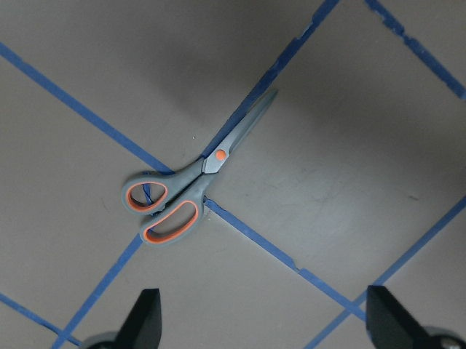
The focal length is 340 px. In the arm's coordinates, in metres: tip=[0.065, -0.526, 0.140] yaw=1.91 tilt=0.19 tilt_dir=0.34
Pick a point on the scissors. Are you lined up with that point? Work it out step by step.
Scissors: pixel (182, 189)
Where the gripper would land: (248, 191)
Gap right in the picture ≈ -0.058 m
Gap up in the picture ≈ 0.004 m
Picture right, in the arm's axes = (cos(yaw), sin(yaw)) = (cos(1.91), sin(1.91)) = (-0.333, 0.943)
Picture up, in the arm's axes = (-sin(yaw), cos(yaw)) = (-0.943, -0.333)
Move = gap right × picture right + gap up × picture up = -0.058 × (-0.333, 0.943) + 0.004 × (-0.943, -0.333) = (0.016, -0.056) m
Goal = tip + move = (0.065, -0.526) + (0.016, -0.056) = (0.081, -0.582) m
Length of the move = √(0.016² + (-0.056)²) = 0.058 m
Lined up (within 0.02 m)? 0.058 ≥ 0.02, so no
